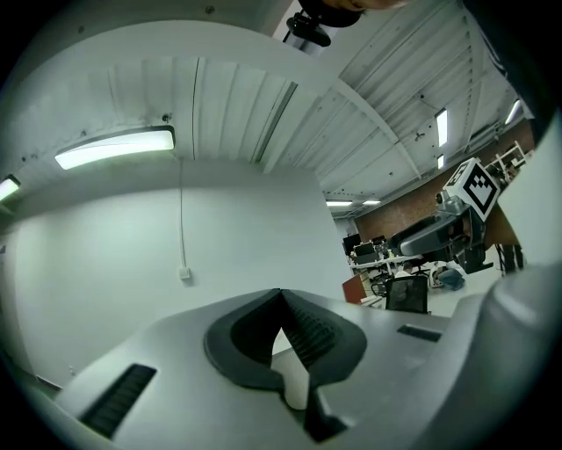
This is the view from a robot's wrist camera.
Prompt: Where along the depth axis is pixel (262, 137), counting from the camera, in meters?
Response: Its depth is about 1.41 m.

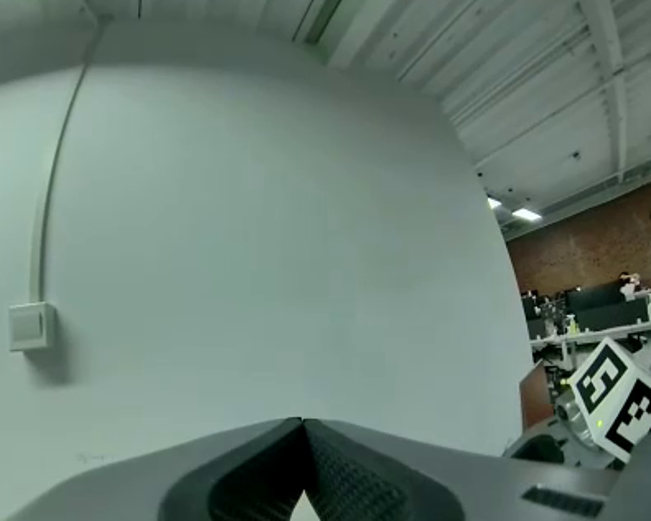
Prompt: Where along the depth axis is pixel (107, 426), counting from the camera, in meters?
Response: Its depth is about 0.31 m.

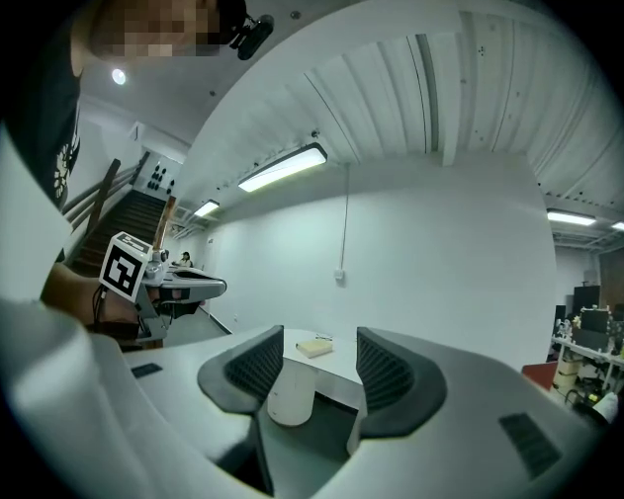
Prompt: Where along the depth axis is pixel (361, 221), counting from the camera, in meters?
Response: Its depth is about 1.40 m.

